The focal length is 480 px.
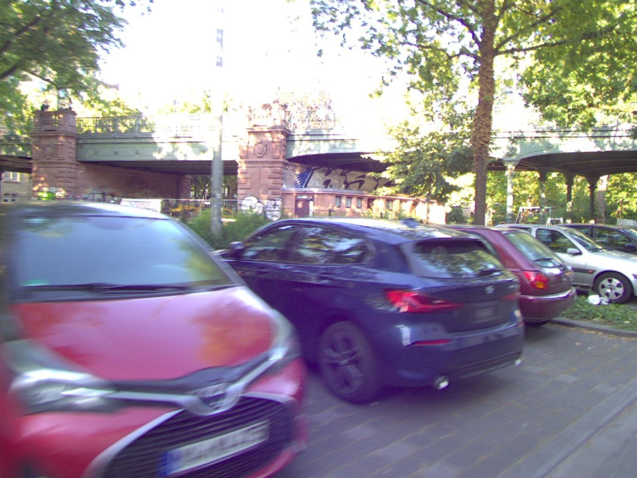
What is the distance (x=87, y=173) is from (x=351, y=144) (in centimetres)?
1882

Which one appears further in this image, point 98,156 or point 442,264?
point 98,156

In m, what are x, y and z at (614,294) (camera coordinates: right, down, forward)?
(5.50, 0.99, 9.32)

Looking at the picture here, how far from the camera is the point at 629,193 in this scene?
4323 centimetres

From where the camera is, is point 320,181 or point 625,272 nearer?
point 625,272

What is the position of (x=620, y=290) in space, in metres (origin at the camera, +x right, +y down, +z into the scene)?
(5.60, 0.91, 9.30)

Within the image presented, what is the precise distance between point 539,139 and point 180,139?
70.0 ft

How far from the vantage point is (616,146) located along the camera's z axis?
25957mm

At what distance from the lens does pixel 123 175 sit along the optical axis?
3562cm

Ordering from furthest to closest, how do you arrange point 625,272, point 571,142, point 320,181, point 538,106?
point 320,181 → point 571,142 → point 538,106 → point 625,272

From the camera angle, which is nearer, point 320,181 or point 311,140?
point 311,140

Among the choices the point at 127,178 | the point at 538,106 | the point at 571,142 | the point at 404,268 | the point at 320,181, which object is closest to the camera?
the point at 404,268

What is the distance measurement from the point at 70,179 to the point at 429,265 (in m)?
33.1

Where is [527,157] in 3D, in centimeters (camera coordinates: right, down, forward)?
(1188, -451, 2802)

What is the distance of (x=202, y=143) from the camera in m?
30.3

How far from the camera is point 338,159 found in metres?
32.1

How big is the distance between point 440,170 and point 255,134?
1290 centimetres

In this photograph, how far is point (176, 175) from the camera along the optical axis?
133 feet

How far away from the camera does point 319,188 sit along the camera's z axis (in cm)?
2770

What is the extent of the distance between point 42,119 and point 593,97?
31738 mm

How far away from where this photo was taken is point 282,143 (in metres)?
28.1

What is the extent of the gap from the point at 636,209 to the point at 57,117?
46.5 m

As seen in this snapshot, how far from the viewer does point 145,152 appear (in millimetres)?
31057
